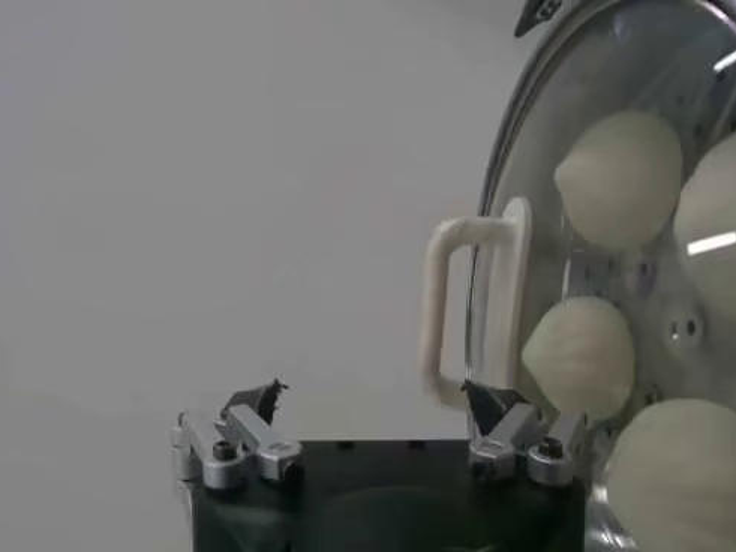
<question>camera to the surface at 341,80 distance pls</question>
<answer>716 millimeters</answer>
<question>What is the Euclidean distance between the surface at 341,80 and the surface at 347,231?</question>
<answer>237 millimeters</answer>
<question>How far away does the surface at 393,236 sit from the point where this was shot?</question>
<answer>646 millimeters</answer>
